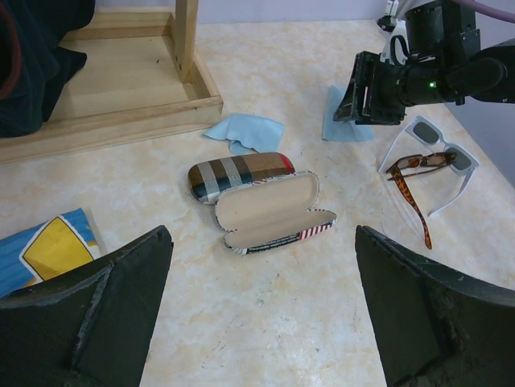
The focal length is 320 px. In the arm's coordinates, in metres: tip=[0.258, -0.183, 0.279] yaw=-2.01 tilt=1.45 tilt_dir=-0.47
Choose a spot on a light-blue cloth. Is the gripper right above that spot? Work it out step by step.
Light-blue cloth: pixel (249, 132)
Spot straight below the gripper: (210, 329)
Error right in the picture: about 0.034 m
Error up in the picture: about 0.297 m
Picture right, in the arm's axes = (cos(yaw), sin(yaw)) = (cos(-2.01), sin(-2.01)) = (-0.425, -0.905)
Picture up, in the arm's axes = (-sin(yaw), cos(yaw)) = (0.905, -0.425)
Move = error right * picture right + error up * picture up = 0.034 * (-0.425, -0.905) + 0.297 * (0.905, -0.425) = (0.254, -0.157) m
New position = tip + move = (0.258, -0.183) + (0.254, -0.157) = (0.512, -0.340) m
Length of the move = sqrt(0.254^2 + (-0.157)^2) = 0.299 m
Lined up (within 0.02 m)? 0.299 >= 0.02, so no
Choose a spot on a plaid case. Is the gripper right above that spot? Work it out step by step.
Plaid case: pixel (210, 177)
Spot straight below the gripper: (210, 329)
Error right in the picture: about -0.021 m
Error up in the picture: about 0.181 m
Picture right, in the arm's axes = (cos(yaw), sin(yaw)) = (cos(-2.01), sin(-2.01)) = (-0.425, -0.905)
Picture up, in the arm's axes = (-sin(yaw), cos(yaw)) = (0.905, -0.425)
Move = error right * picture right + error up * picture up = -0.021 * (-0.425, -0.905) + 0.181 * (0.905, -0.425) = (0.173, -0.058) m
New position = tip + move = (0.258, -0.183) + (0.173, -0.058) = (0.431, -0.241) m
Length of the move = sqrt(0.173^2 + (-0.058)^2) = 0.182 m
Lined up (within 0.02 m)? 0.182 >= 0.02, so no
